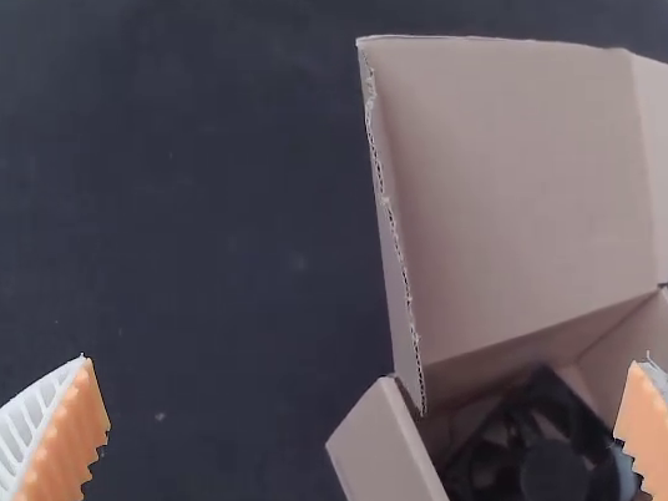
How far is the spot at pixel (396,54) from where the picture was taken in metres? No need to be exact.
0.26 m

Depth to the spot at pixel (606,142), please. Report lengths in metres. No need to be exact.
0.30 m

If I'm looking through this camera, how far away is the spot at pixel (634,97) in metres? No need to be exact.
0.31 m

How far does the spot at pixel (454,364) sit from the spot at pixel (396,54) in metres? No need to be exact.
0.13 m

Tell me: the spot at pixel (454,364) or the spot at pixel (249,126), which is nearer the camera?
the spot at pixel (454,364)

